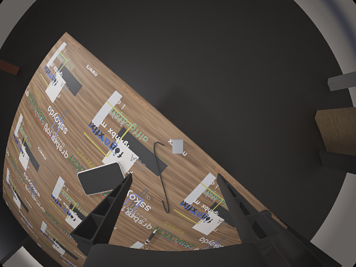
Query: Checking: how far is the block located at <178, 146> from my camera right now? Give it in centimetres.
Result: 32.1 cm
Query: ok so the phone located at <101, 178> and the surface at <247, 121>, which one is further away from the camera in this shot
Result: the surface at <247, 121>
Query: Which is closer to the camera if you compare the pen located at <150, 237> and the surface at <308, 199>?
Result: the pen located at <150, 237>
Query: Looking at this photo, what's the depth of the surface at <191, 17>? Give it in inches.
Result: 41.6 in
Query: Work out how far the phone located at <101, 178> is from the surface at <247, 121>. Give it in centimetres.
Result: 119.6 cm
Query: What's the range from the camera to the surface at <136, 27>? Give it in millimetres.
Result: 1013 mm
